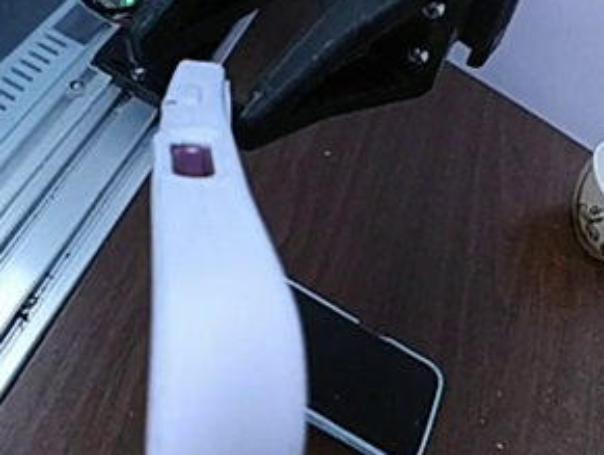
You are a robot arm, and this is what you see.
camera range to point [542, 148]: 65.7 cm
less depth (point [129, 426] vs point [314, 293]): Point [129, 426]
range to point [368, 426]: 40.4 cm
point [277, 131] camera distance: 18.6 cm
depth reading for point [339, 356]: 42.2 cm
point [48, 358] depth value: 35.4 cm
